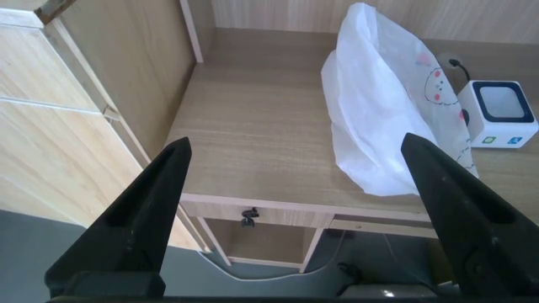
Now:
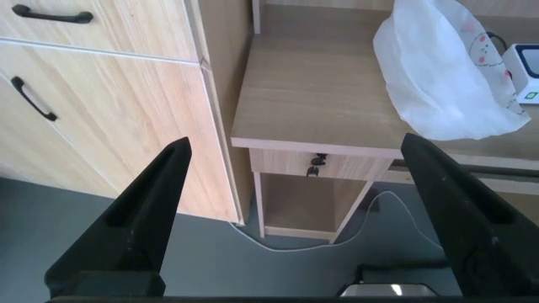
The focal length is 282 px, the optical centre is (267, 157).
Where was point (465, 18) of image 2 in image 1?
[419, 50]
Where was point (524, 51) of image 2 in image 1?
[482, 89]
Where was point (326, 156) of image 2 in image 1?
[258, 209]
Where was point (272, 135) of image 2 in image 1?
[194, 188]
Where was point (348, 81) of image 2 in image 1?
[290, 119]
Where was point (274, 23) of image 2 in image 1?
[221, 50]
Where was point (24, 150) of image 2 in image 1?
out of view
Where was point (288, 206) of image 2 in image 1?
[254, 234]
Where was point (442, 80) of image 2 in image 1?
[381, 129]
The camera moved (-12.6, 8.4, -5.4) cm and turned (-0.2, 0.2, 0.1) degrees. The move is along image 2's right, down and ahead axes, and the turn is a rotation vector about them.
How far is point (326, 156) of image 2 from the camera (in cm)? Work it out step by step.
Same point in image 1: (258, 209)
Lens distortion: small
Without the rotation = (258, 209) rotated by (0.2, -0.2, -0.1) degrees = (257, 208)
Shift in x = 257 − 326 = -69 px
Pixels from centre = 257 − 267 = -10 px
Depth = (focal length × move right − pixels from centre × move ahead) ÷ shift = (282 × (-12.6) − (-10) × (-5.4)) ÷ (-69) = (-3553.2 − 54) ÷ (-69) = -3607.2 ÷ (-69) = 52.3 cm
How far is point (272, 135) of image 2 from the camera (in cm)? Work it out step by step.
Same point in image 1: (194, 188)
Lens distortion: small
Without the rotation = (194, 188) rotated by (0.2, -0.2, -0.1) degrees = (193, 187)
Shift in x = 193 − 272 = -79 px
Pixels from centre = 193 − 267 = -74 px
Depth = (focal length × move right − pixels from centre × move ahead) ÷ shift = (282 × (-12.6) − (-74) × (-5.4)) ÷ (-79) = (-3553.2 − 399.6) ÷ (-79) = -3952.8 ÷ (-79) = 50.0 cm
